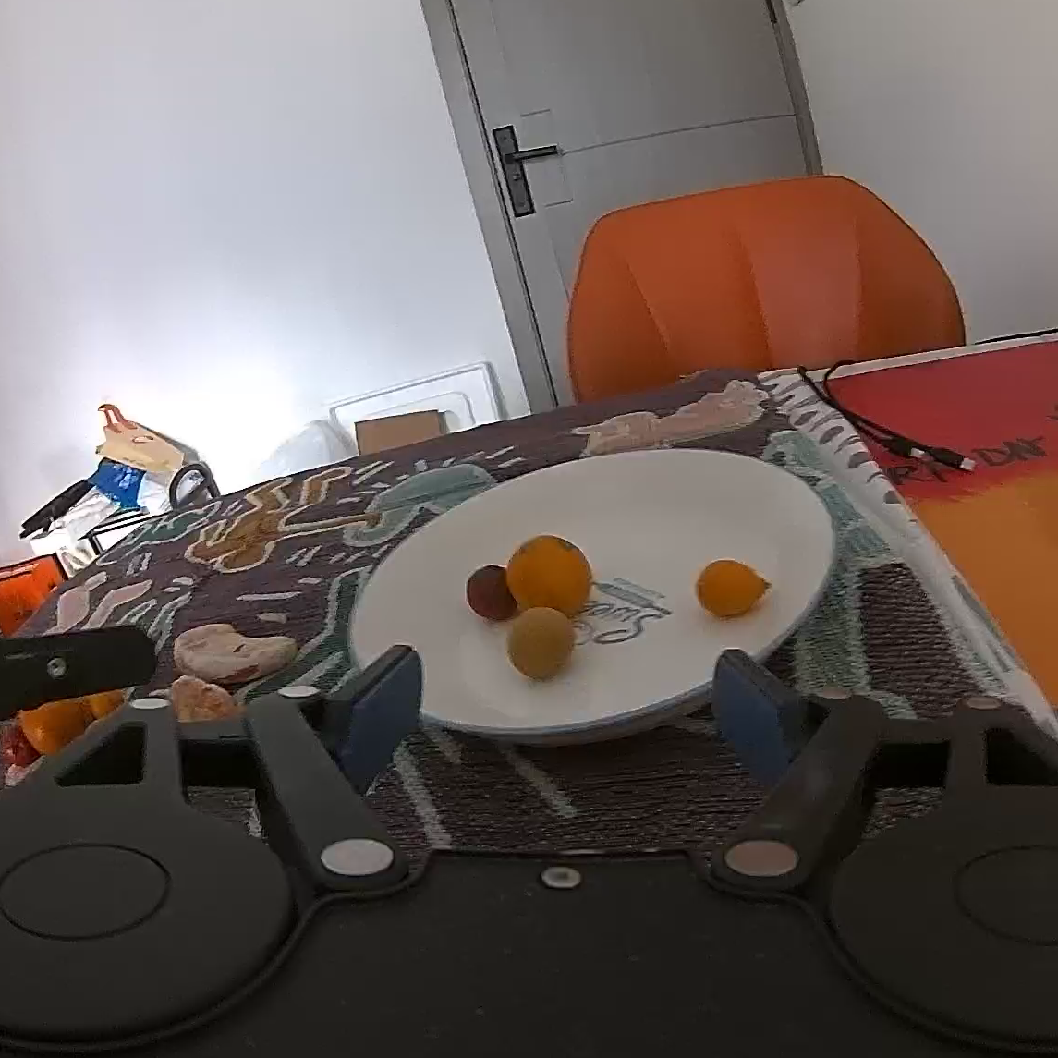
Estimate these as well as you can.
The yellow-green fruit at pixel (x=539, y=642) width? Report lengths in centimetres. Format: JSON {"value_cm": 2.6}
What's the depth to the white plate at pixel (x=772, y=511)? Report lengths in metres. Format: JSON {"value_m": 0.297}
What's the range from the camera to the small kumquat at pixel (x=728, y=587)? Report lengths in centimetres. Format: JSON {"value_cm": 26.7}
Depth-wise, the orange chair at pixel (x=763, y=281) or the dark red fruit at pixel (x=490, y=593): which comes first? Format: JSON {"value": "dark red fruit"}
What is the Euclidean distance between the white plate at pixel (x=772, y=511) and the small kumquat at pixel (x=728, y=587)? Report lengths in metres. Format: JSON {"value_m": 0.050}
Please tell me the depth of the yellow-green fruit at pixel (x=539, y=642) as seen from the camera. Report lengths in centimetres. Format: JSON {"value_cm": 26.2}
